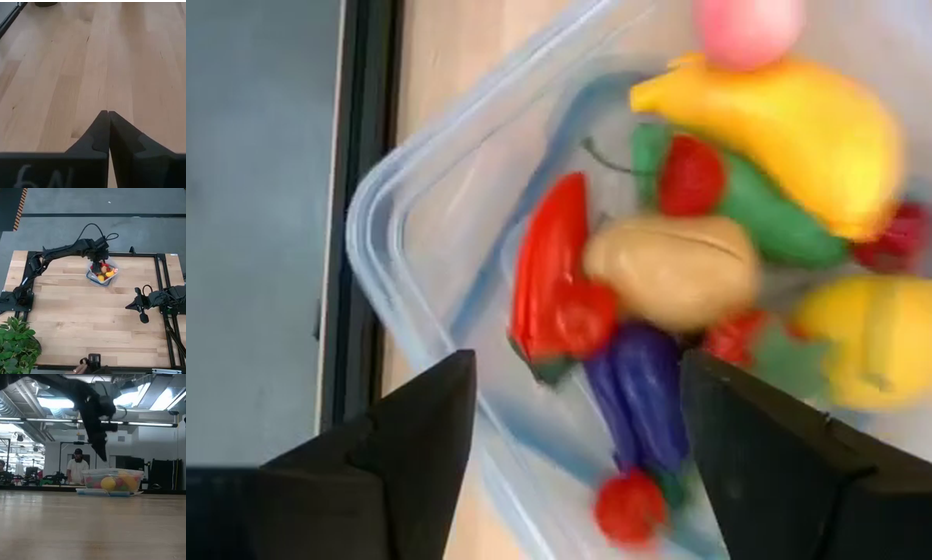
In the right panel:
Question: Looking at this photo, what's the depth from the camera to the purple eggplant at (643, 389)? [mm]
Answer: 163

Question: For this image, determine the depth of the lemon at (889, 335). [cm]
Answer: 14

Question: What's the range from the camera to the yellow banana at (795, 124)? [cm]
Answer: 15

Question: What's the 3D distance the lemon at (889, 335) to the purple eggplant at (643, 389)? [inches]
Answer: 3

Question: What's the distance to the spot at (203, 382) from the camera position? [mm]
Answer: 1237

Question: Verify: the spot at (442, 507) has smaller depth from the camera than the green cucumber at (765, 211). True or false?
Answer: True

